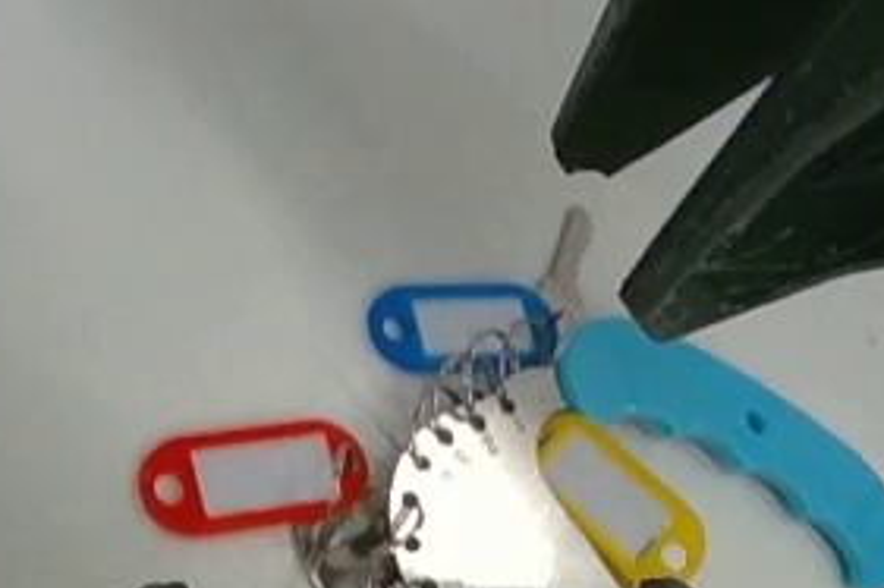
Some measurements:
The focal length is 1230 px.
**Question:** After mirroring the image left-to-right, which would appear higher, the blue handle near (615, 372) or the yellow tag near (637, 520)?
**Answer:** the blue handle

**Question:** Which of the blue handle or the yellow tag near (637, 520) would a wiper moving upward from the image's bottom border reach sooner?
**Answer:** the yellow tag

